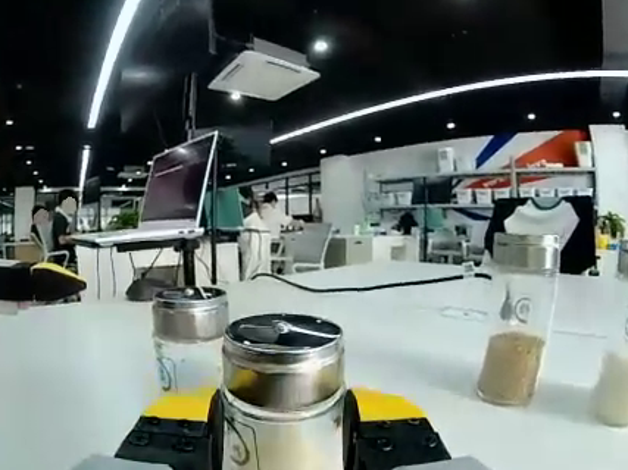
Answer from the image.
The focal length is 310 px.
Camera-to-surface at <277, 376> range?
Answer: ~3.4 in.
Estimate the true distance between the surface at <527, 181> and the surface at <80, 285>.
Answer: ~203.2 in.
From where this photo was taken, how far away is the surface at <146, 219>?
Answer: ~32.4 in.
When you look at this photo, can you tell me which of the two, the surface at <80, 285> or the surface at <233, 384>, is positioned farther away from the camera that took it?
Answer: The surface at <80, 285>.
